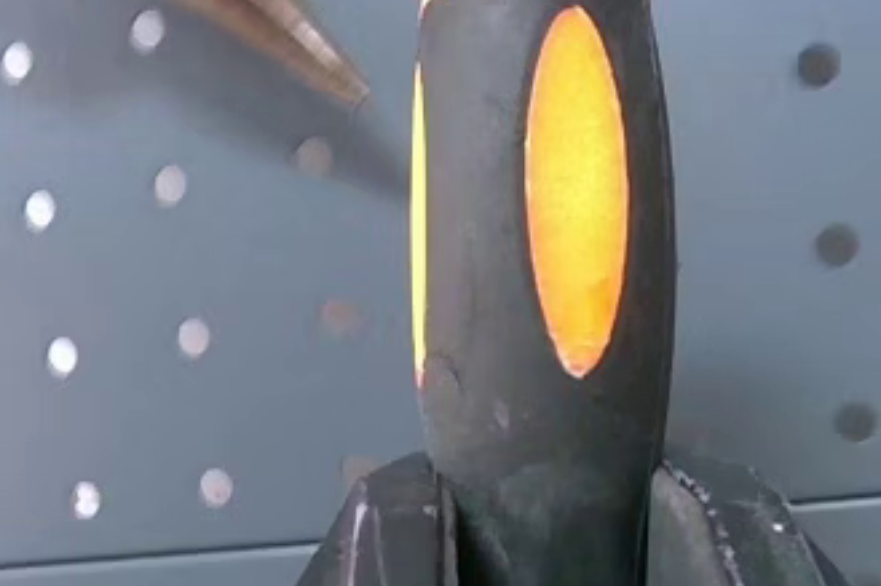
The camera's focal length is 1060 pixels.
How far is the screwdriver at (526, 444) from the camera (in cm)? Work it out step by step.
Real size ≈ 1.9 cm
Endpoints: (429, 444), (660, 444)
Size in the image = 660 - 429 = 231 px
Distance from the camera = focal length · real size / size in the image = 1060 · 1.9 / 231 = 8.7 cm
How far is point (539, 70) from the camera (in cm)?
8.6
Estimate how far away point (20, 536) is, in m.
0.190
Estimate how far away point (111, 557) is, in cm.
18.6
